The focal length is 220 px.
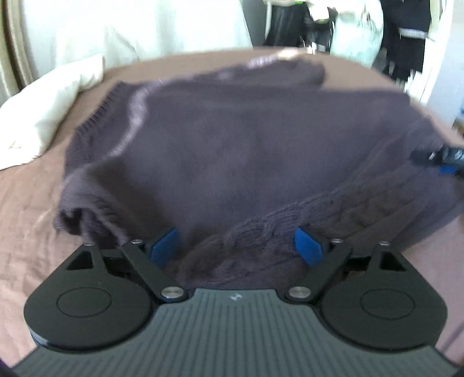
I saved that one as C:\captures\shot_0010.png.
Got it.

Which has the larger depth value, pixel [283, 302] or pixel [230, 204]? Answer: pixel [230, 204]
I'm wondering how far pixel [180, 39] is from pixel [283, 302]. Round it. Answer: 97 cm
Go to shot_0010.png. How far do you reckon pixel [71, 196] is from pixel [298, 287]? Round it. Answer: 19 cm
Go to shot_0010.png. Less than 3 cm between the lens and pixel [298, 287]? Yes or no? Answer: no
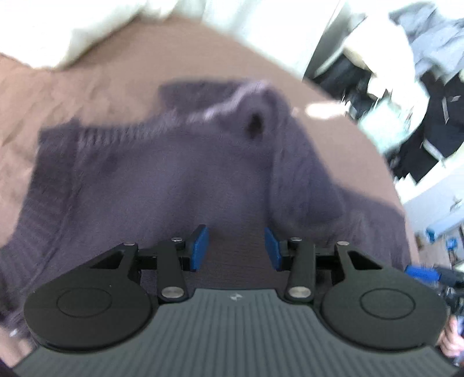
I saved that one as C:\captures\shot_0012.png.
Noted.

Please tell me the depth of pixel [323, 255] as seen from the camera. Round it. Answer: 9 cm
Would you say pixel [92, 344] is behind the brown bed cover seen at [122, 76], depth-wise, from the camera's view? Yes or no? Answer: no
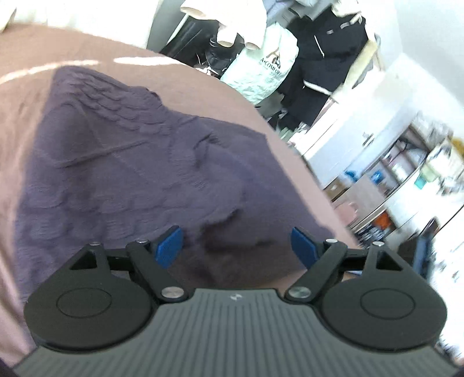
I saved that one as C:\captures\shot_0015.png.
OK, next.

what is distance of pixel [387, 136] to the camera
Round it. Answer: 269 cm
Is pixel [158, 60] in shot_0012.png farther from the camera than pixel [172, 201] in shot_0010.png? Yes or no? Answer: yes
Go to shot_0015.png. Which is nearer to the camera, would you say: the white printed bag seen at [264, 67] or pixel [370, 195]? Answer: the white printed bag seen at [264, 67]
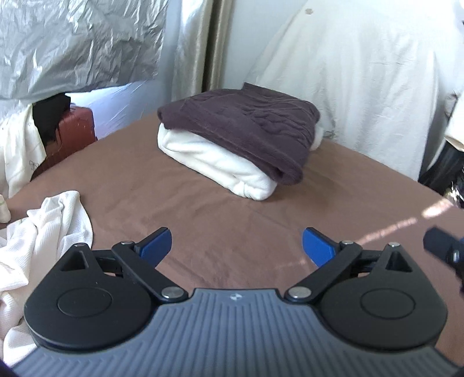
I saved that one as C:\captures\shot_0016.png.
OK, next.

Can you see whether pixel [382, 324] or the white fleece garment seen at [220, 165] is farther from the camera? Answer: the white fleece garment seen at [220, 165]
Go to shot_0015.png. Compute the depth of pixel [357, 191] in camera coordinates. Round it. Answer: 323 cm
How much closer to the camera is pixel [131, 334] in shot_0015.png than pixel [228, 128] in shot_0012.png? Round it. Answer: 18 cm
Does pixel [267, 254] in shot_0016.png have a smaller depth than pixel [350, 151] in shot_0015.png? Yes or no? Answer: yes
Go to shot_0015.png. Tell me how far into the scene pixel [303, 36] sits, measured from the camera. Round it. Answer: 127 cm
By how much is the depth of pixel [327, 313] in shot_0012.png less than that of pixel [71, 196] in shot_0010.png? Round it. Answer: 10 cm
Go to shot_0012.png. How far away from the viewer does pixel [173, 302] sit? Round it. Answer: 6 cm
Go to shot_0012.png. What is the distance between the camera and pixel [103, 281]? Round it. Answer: 6 cm
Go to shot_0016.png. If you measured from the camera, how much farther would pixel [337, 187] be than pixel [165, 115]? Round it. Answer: 6 cm
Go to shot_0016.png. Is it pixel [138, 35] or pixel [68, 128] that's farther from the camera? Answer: pixel [138, 35]
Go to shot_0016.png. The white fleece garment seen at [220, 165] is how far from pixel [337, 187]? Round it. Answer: 27 cm
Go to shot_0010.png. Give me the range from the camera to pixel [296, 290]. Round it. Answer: 7 cm
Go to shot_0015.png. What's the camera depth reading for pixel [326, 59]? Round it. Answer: 133 cm
